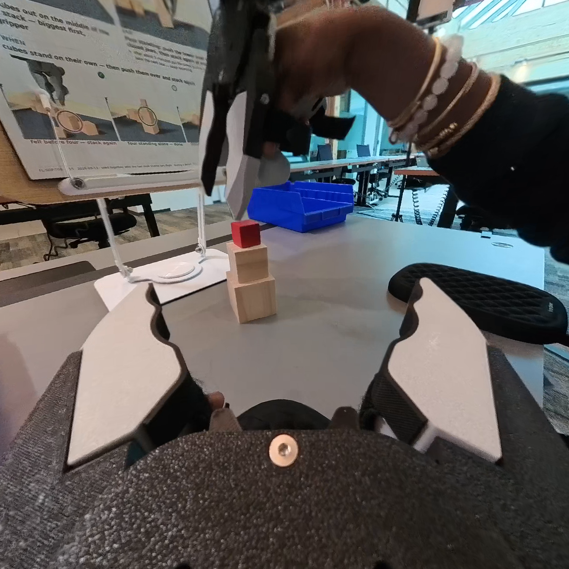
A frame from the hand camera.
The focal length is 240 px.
how far is point (474,33) from point (292,135) in real life
A. 7558 millimetres
B. 34937 millimetres
C. 20973 millimetres
D. 12590 millimetres
A
Under 10000 millimetres from the camera, point (177,199)?
A. Yes
B. No
A
Need depth of point (331,240) from the camera.
A. 282 millimetres
B. 138 millimetres
C. 575 millimetres
D. 68 millimetres
C
